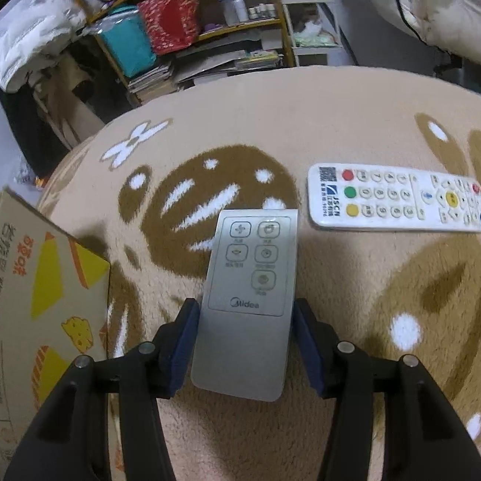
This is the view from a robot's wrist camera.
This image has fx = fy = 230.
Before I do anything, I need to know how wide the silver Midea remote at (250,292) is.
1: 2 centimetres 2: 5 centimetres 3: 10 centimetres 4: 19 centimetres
2
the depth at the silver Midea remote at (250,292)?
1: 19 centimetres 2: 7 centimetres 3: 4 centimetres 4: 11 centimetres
4
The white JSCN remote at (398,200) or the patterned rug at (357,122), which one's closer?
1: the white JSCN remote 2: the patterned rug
1
